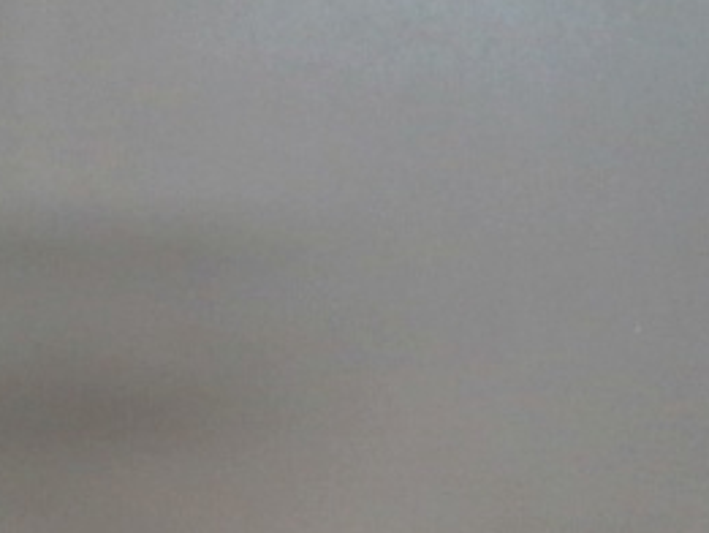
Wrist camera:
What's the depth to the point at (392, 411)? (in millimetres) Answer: 642 mm.
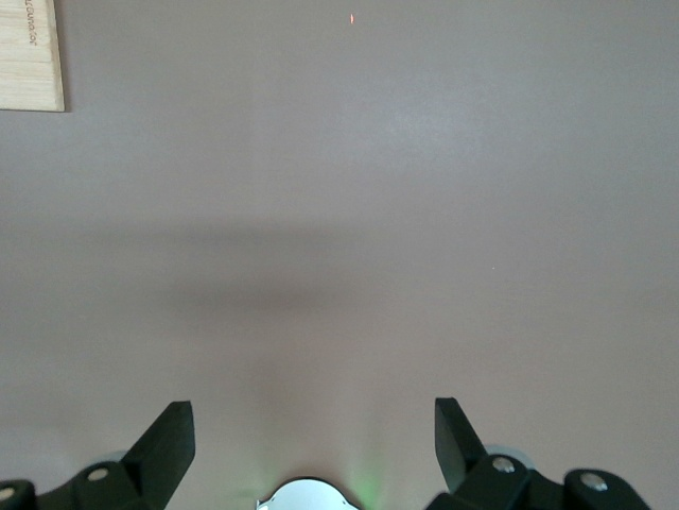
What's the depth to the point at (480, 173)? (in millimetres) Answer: 597 mm.
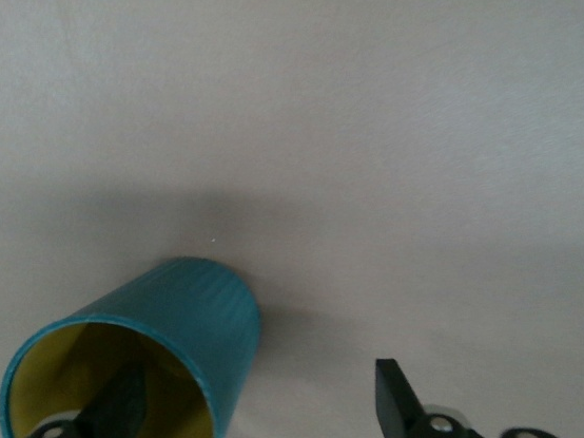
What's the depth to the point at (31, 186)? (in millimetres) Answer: 224 mm.
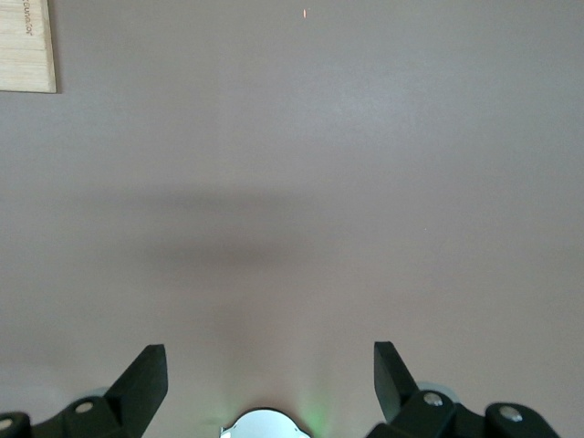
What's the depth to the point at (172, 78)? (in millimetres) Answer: 585 mm.
